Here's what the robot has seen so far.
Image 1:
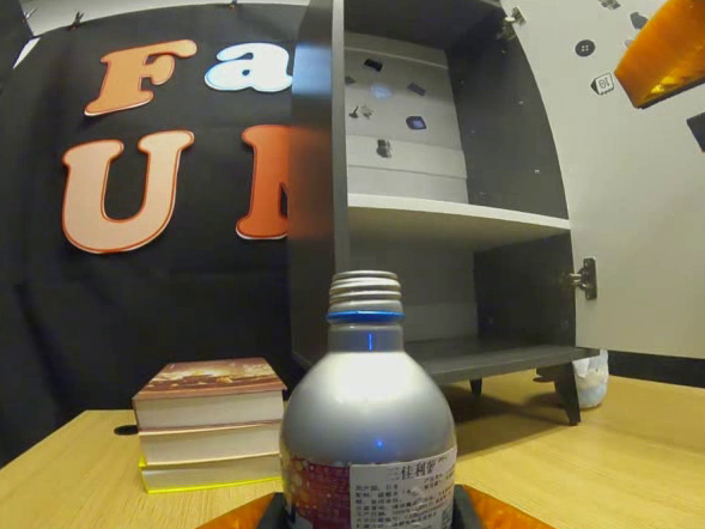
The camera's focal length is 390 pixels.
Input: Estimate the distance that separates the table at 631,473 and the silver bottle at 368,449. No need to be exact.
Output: 41 cm
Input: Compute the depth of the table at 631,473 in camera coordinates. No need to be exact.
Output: 28 cm
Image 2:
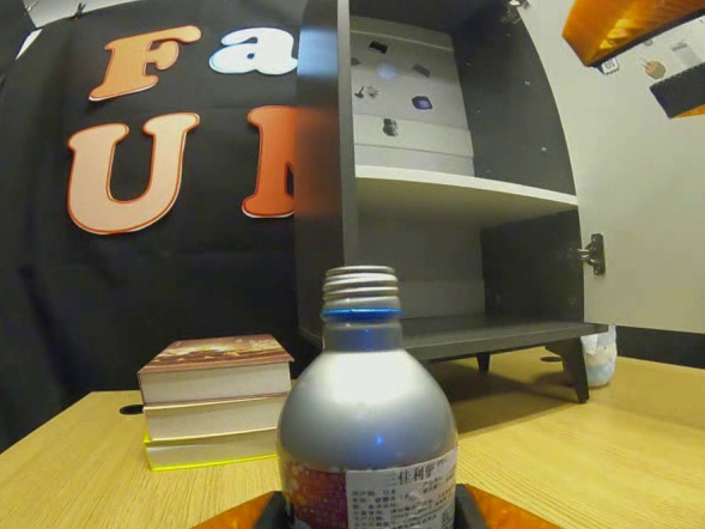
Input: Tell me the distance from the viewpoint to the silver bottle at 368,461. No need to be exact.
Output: 9 cm
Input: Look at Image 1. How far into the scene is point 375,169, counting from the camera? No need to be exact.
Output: 72 cm
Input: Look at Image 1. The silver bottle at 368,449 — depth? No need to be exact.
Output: 10 cm
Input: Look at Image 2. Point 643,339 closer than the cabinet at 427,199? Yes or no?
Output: no
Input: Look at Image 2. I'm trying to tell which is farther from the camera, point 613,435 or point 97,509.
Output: point 613,435
